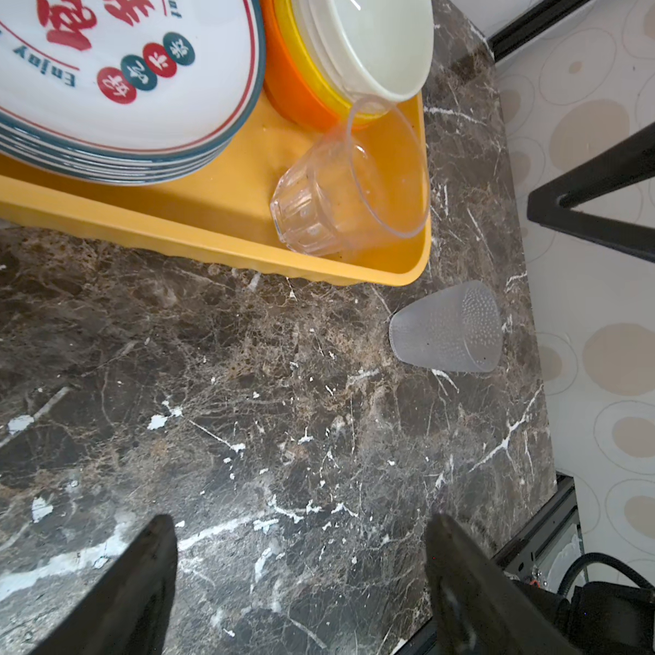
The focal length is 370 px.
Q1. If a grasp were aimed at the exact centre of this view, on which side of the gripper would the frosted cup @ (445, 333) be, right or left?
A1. right

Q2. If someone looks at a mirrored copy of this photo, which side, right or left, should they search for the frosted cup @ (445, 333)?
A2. left

